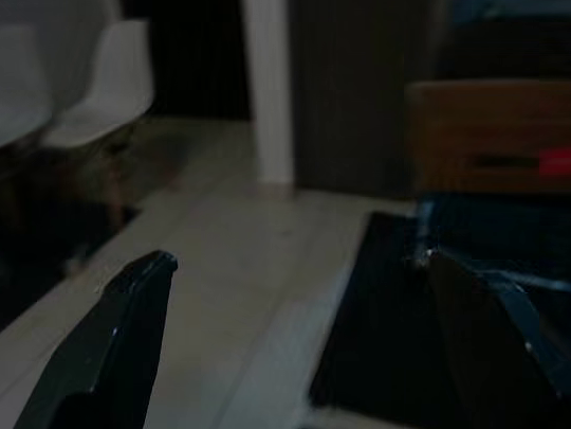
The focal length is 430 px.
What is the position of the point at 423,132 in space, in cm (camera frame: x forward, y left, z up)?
(98.3, -31.0, 18.4)

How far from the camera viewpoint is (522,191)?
0.91 metres

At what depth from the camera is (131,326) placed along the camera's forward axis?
7.7 cm

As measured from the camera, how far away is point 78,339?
0.07 m

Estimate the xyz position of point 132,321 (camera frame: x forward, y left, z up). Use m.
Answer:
(0.078, 0.028, -0.019)

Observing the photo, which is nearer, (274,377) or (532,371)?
(532,371)

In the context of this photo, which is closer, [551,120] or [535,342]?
[535,342]

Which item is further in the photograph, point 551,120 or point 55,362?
point 551,120

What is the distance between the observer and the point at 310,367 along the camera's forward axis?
99.9cm

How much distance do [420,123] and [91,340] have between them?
1045 millimetres

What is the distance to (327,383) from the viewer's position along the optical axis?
951 mm

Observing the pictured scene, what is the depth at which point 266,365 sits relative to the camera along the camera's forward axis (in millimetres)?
1009

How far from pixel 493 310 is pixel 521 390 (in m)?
0.01

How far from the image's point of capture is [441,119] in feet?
2.82

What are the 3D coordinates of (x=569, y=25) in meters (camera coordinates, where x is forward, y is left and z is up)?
(1.048, -0.679, 0.452)

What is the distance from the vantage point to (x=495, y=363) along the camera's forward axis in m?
0.09

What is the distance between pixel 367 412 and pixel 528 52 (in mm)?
935

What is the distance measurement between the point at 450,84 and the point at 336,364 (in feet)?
2.38

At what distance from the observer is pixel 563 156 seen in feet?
2.86
